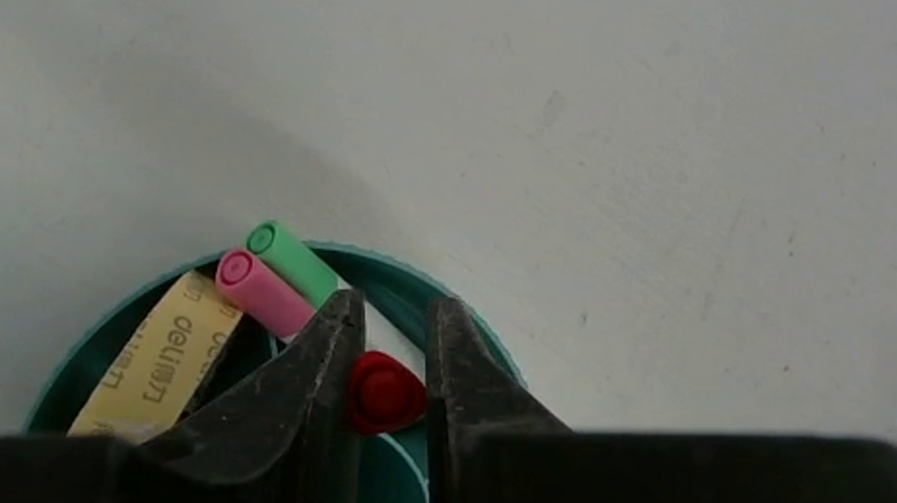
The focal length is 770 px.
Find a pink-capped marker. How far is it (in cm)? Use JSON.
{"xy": [241, 274], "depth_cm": 18.3}
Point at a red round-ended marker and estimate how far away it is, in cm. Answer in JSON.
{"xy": [387, 389], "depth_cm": 11.9}
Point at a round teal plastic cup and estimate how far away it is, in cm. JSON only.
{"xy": [402, 270], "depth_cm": 21.7}
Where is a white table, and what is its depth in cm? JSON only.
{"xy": [597, 43], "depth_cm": 34.9}
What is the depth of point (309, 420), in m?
0.085
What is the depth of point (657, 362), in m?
0.347
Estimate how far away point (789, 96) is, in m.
0.378
